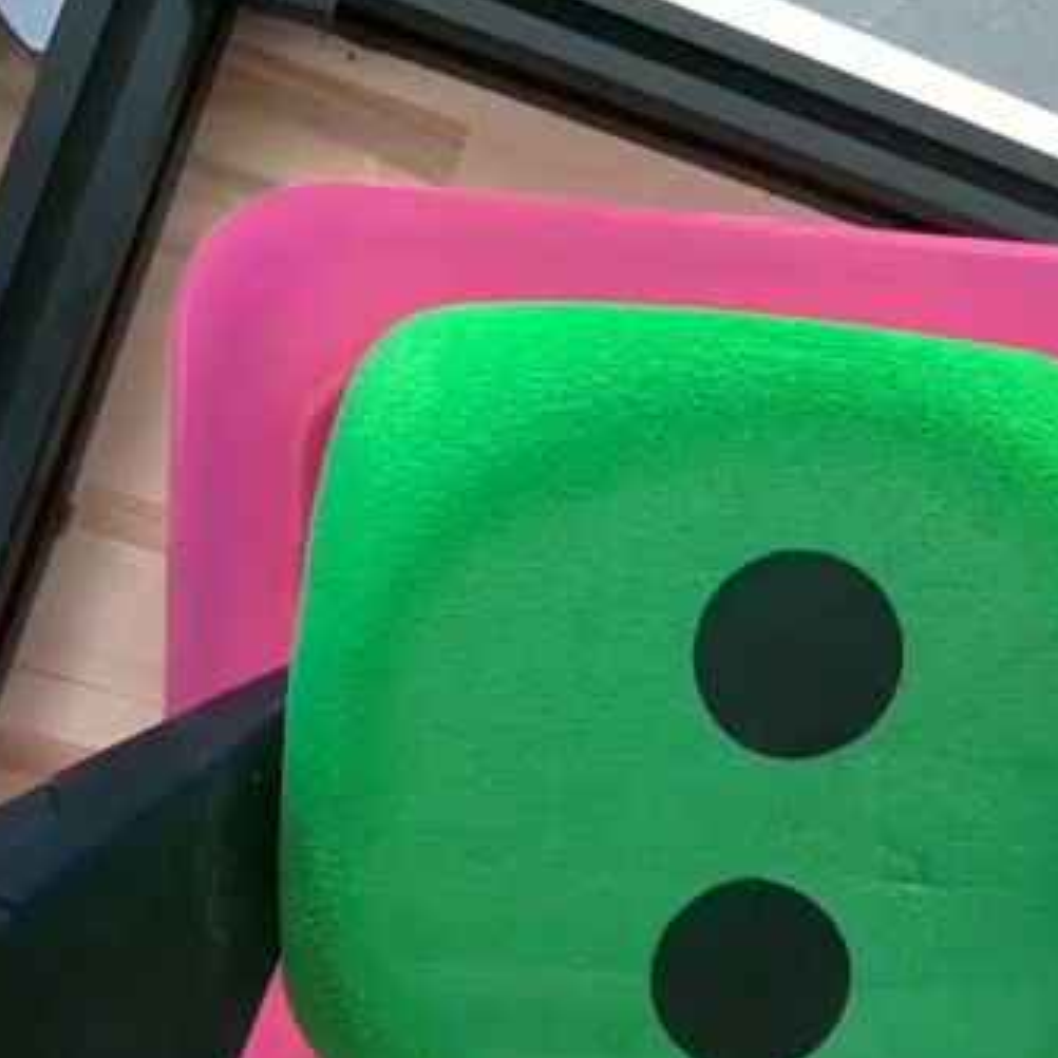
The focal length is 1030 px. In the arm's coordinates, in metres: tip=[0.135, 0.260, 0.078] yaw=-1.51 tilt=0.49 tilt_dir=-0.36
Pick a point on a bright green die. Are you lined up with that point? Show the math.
Bright green die: pixel (742, 771)
Going straight down, the gripper lands at: (720, 692)
Offset right in the picture ≈ -0.005 m (measured parallel to the ground, though from here the point appears right of the landing spot)
Offset up in the picture ≈ -0.004 m
Picture right, in the arm's axes = (cos(yaw), sin(yaw)) = (cos(-1.51), sin(-1.51)) = (0.061, -0.998)
Picture up, in the arm's axes = (-sin(yaw), cos(yaw)) = (0.998, 0.061)
Move = offset right × picture right + offset up × picture up = -0.005 × (0.061, -0.998) + (-0.004) × (0.998, 0.061) = (-0.004, 0.005) m
New position = tip + move = (0.135, 0.260) + (-0.004, 0.005) = (0.131, 0.265) m
Distance to move = √((-0.004)² + 0.005²) = 0.006 m
Lined up (within 0.02 m)? 0.006 < 0.02, so yes
